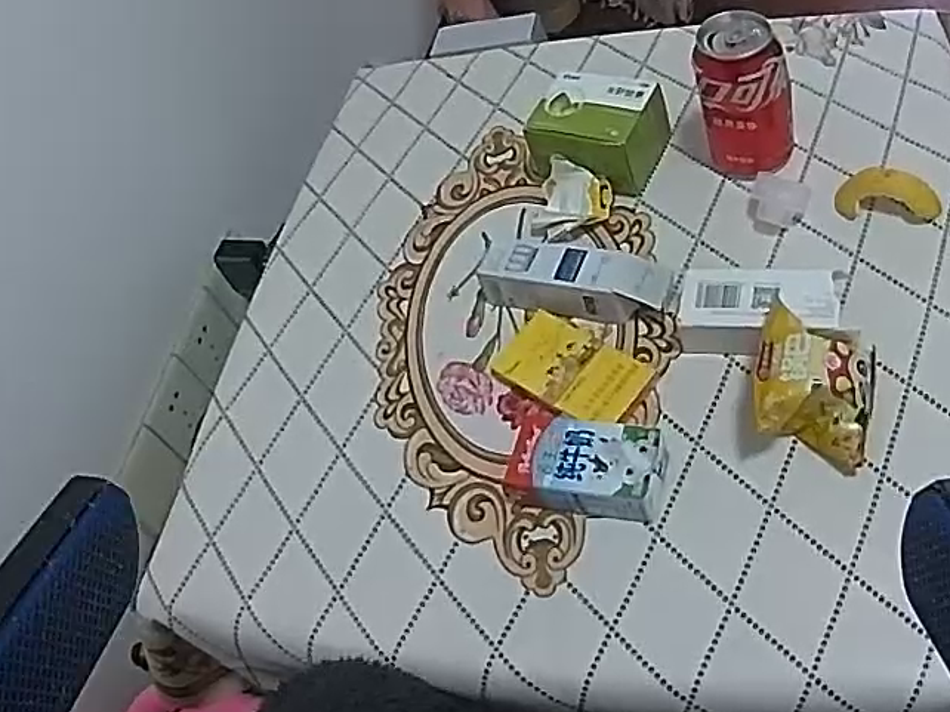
### Would the red drink can at (736, 56) get closer to the centre if the camera's view shifted right?
(A) yes
(B) no
A

### Dragging the red drink can at (736, 56) to the left in the image: away from the centre or toward the centre?
(A) away from the centre
(B) toward the centre
B

